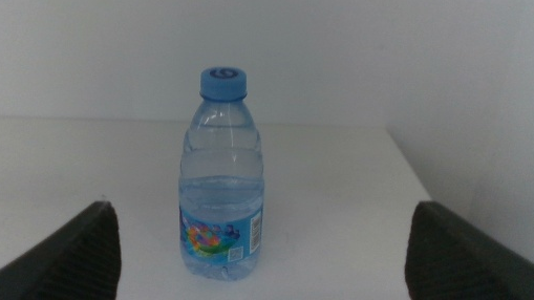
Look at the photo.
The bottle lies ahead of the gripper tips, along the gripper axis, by 20.0 cm.
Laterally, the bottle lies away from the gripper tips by 2.0 cm left.
